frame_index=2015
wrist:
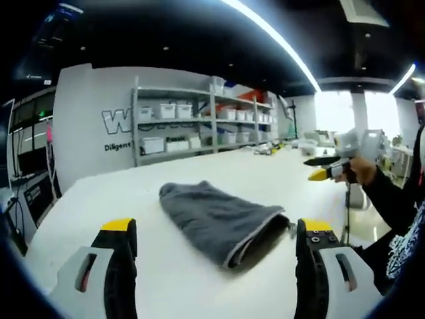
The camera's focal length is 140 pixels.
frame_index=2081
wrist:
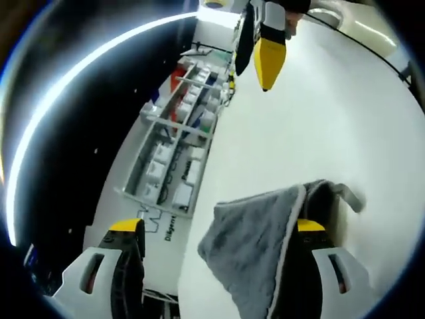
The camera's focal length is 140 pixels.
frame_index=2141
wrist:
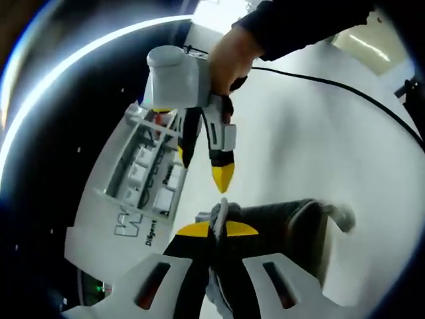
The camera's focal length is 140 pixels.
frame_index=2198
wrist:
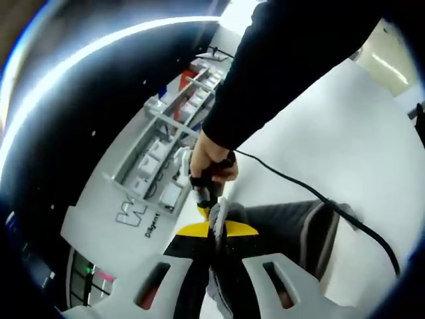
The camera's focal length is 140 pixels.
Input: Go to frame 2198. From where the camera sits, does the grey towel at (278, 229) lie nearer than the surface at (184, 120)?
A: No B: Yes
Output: B
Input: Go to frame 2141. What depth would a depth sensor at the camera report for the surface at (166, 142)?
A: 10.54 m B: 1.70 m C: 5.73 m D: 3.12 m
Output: D
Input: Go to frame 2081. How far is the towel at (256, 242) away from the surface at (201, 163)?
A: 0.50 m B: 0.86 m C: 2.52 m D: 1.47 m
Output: C
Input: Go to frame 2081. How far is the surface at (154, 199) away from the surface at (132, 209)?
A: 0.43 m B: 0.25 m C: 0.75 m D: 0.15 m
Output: C
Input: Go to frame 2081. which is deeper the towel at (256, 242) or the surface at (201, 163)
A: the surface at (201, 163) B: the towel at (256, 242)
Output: A
